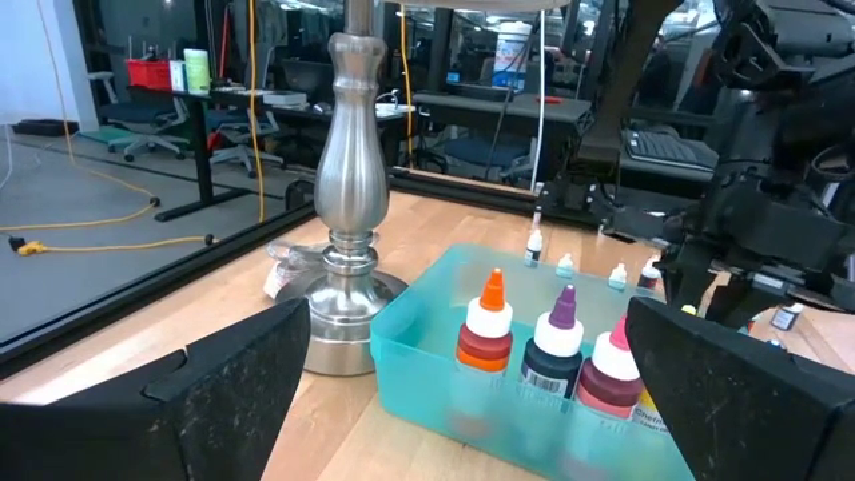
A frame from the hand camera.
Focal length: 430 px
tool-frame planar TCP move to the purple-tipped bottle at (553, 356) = right 0.065 metres, down 0.100 metres
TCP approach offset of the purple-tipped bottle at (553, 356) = 0.131 metres
